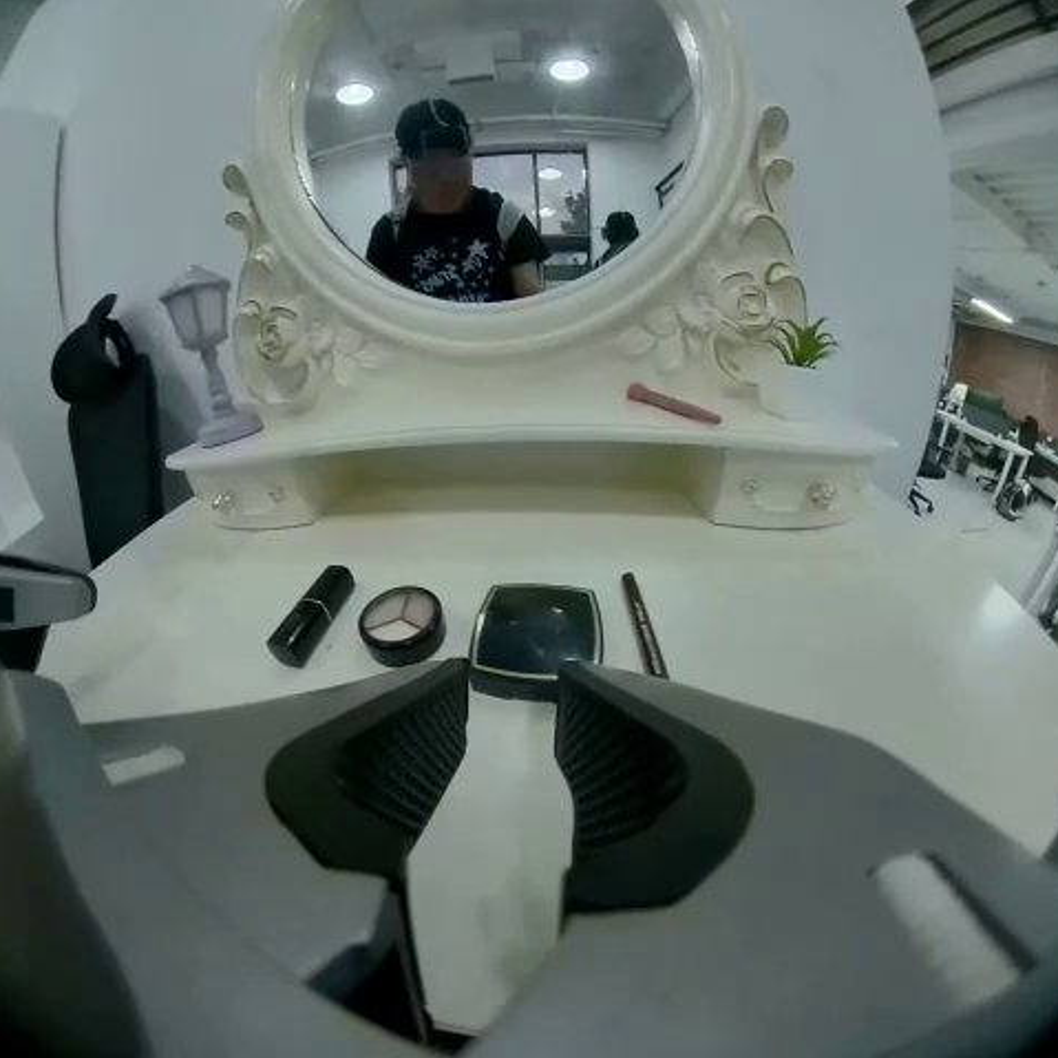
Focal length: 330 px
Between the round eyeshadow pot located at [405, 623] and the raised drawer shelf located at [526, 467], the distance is 9.1 inches.
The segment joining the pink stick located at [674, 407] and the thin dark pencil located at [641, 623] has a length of 7.0 inches.
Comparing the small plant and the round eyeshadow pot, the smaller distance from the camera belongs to the round eyeshadow pot.
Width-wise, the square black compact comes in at 2.6 inches.
